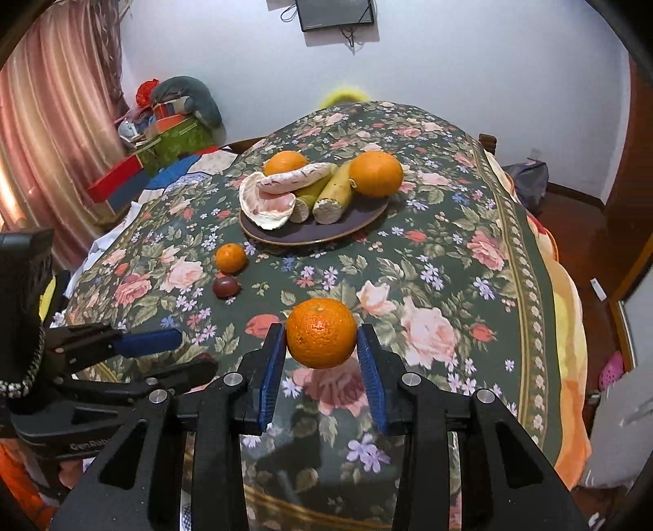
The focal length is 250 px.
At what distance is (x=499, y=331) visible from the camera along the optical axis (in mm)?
179

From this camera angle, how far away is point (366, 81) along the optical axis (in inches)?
44.41

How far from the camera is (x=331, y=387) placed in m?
0.159

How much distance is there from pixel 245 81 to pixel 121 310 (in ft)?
5.363

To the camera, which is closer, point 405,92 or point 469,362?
point 469,362

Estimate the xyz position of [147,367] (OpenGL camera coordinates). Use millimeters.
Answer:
(-155, -86, -177)

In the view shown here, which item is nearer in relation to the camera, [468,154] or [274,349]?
[274,349]

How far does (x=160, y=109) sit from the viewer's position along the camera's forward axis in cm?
118.2

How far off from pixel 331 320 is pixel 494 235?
0.871ft

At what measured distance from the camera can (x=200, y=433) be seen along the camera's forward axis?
0.169 ft

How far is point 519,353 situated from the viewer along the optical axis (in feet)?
0.528

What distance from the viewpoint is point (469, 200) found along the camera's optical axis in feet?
0.978

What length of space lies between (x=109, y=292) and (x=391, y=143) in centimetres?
57.5

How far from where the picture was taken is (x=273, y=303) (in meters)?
0.219

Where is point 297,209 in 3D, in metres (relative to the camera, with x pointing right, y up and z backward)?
(-0.025, 0.072, -0.291)

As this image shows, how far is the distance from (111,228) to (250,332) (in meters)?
1.153

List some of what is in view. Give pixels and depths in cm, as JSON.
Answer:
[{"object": "tangerine", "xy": [321, 333], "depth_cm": 11.3}]

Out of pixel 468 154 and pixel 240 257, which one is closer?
pixel 240 257
